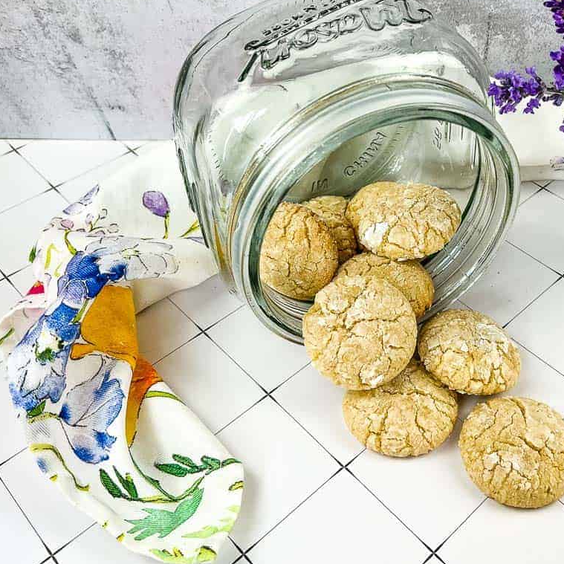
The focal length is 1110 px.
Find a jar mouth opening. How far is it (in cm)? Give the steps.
Position in the image: (358, 122)
Edge pixels: (229, 241), (510, 147)
Apparent size = √((510 − 229)² + (241 − 147)²) = 296 px
Real size ≈ 11.5 cm
Depth = focal length × real size ÷ apparent size = 1110 × 11.5 ÷ 296 = 43.1 cm
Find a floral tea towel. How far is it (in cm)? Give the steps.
Position in the image: (108, 374)
Edge pixels: (94, 189), (144, 553)
Apparent size = √((144 − 94)² + (553 − 189)²) = 367 px
Real size ≈ 15.3 cm
Depth = focal length × real size ÷ apparent size = 1110 × 15.3 ÷ 367 = 46.3 cm
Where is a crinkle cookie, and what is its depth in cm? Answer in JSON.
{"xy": [519, 452], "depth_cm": 43.3}
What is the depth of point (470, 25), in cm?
56.0
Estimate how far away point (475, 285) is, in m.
0.53
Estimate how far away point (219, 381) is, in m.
0.49
